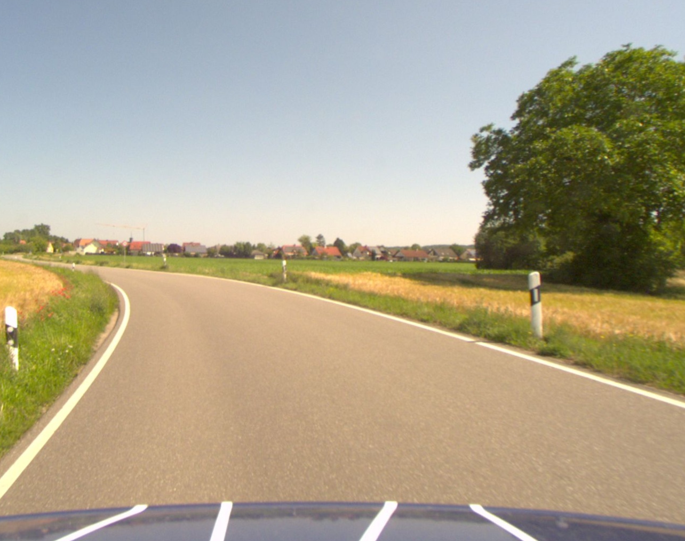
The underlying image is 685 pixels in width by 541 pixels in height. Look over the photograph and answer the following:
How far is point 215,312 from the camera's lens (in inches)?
496

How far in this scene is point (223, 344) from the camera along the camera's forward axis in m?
8.40

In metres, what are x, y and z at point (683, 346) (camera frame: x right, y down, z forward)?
(6.42, 1.50, 11.63)

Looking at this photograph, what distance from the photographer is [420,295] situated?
21329mm

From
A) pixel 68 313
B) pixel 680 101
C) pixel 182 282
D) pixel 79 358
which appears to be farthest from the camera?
pixel 680 101

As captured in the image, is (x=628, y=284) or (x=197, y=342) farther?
(x=628, y=284)

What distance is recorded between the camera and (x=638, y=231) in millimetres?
34444

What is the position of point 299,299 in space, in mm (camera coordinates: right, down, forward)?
(-1585, 935, 15455)

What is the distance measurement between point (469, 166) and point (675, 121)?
40.4ft

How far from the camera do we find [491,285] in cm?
3137

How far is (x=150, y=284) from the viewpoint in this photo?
23091 millimetres

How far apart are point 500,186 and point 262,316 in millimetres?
32377

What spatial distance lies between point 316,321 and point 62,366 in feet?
19.6

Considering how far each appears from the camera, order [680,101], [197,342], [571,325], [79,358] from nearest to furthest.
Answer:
[79,358], [197,342], [571,325], [680,101]

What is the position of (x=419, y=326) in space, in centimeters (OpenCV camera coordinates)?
(132, 111, 1026)

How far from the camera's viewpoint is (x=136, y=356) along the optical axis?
292 inches

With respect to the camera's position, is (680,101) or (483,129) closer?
(680,101)

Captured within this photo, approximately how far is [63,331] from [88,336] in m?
0.54

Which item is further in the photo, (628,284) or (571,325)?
(628,284)

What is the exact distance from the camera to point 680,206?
3447cm

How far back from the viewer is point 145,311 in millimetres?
13108

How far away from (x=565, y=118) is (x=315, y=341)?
28092 mm

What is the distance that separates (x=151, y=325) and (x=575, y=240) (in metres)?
31.8
